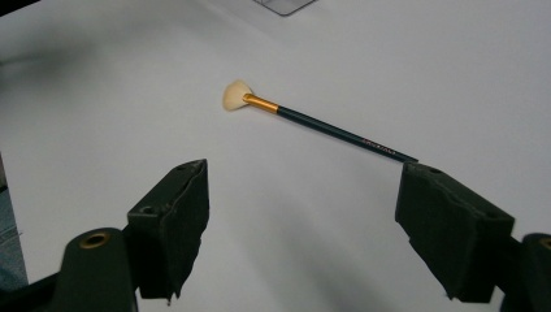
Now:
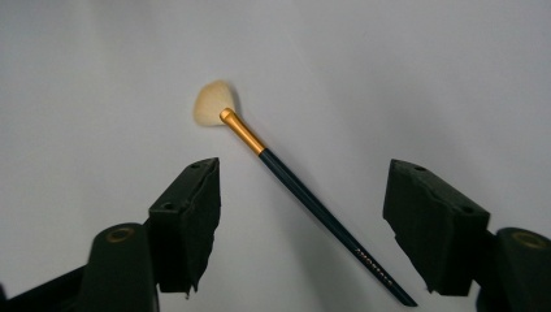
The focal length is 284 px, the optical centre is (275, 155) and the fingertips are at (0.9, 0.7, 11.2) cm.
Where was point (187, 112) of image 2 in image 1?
[218, 104]
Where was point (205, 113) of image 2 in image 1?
[231, 101]
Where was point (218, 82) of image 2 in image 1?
[238, 81]
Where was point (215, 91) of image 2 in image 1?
[235, 86]
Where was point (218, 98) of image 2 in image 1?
[239, 89]
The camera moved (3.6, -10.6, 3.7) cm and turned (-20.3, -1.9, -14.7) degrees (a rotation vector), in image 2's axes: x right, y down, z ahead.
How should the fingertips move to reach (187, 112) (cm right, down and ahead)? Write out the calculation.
In image 1: (218, 104)
Lens distortion: small
Without the rotation = (218, 104) rotated by (20.3, 1.9, 14.7) degrees = (251, -25)
Shift in y = -25 - 112 = -137 px
Pixels from centre = -25 - 155 = -180 px
Depth = (focal length * move down - pixels from centre * move ahead) / shift = (284 * (-10.6) - (-180) * 3.7) / (-137) = (-3010.4 - (-666)) / (-137) = -2344.4 / (-137) = 17.1 cm
Right of the camera = (x - centre x) * depth / focal length = (187 - 275) * 17.1 / 284 = -5.3 cm
Down from the camera = (y - centre y) * depth / focal length = (112 - 155) * 17.1 / 284 = -2.6 cm
From the fingertips = (right, down, depth) - fingertips = (-5.3, -2.6, 17.1) - (0.9, 0.7, 11.2) = (-6.2, -3.3, 5.9) cm
Is that point where the fingertips would close? no
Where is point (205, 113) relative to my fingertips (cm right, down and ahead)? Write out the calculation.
In image 1: (231, 101)
Lens distortion: small
Without the rotation = (231, 101) rotated by (20.3, 1.9, 14.7) degrees = (266, -25)
Shift in y = -25 - 113 = -138 px
Pixels from centre = -25 - 155 = -180 px
Depth = (focal length * move down - pixels from centre * move ahead) / shift = (284 * (-10.6) - (-180) * 3.7) / (-138) = (-3010.4 - (-666)) / (-138) = -2344.4 / (-138) = 17.0 cm
Right of the camera = (x - centre x) * depth / focal length = (205 - 275) * 17.0 / 284 = -4.2 cm
Down from the camera = (y - centre y) * depth / focal length = (113 - 155) * 17.0 / 284 = -2.5 cm
From the fingertips = (right, down, depth) - fingertips = (-4.2, -2.5, 17.0) - (0.9, 0.7, 11.2) = (-5.1, -3.2, 5.8) cm
Is that point where the fingertips would close? no
